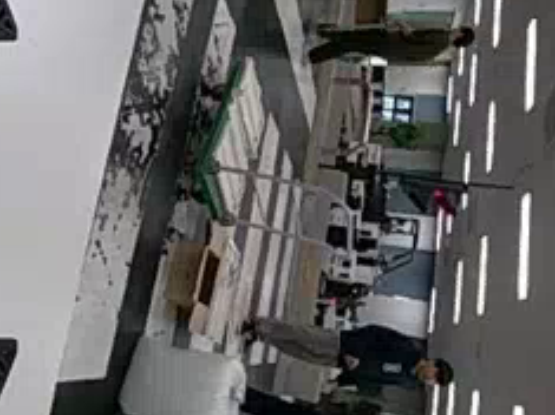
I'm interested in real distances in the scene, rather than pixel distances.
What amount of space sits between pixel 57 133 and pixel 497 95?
943.0 centimetres

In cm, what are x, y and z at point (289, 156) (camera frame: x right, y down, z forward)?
(11.1, -57.8, 585.9)

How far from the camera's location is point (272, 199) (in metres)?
5.278

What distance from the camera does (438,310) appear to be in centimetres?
1165.1

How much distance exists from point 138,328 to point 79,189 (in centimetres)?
207.0

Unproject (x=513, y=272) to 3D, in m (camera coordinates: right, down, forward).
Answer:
(2.973, 0.821, 7.053)

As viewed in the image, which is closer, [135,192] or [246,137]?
[135,192]

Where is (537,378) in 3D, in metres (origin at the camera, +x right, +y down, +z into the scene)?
(2.556, 1.705, 5.578)

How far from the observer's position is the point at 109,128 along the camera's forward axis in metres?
0.618

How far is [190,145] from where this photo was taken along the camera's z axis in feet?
9.510

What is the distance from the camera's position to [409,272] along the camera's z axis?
11.757m

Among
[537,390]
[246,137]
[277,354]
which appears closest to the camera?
[246,137]

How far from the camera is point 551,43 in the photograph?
6.339 metres

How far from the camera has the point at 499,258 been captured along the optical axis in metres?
7.944

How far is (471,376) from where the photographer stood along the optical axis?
344.48 inches

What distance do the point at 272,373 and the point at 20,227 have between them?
618.2cm

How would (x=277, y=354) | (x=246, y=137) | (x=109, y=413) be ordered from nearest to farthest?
(x=109, y=413), (x=246, y=137), (x=277, y=354)

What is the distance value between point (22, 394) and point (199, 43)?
2603 millimetres

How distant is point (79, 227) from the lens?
576 mm

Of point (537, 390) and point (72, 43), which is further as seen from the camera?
point (537, 390)

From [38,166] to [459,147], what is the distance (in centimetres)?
1142.5

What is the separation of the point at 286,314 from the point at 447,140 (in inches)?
243.10

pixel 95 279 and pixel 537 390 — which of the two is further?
pixel 537 390
